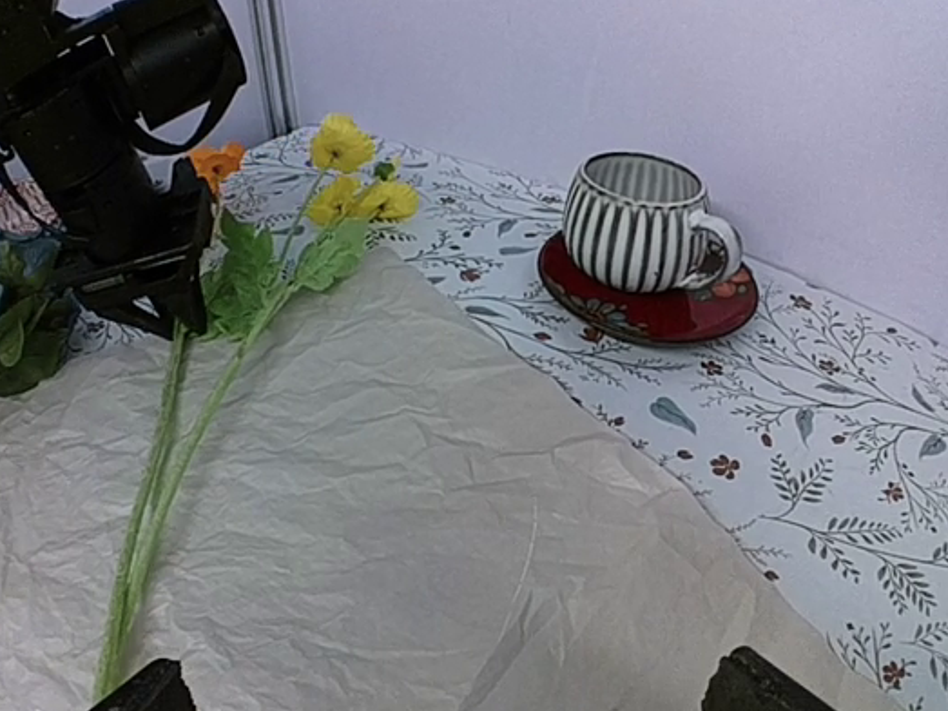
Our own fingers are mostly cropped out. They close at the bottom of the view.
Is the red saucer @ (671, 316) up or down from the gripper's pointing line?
down
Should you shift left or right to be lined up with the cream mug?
right
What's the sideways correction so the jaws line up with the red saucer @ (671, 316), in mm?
right: 150
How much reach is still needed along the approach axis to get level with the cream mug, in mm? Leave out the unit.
302
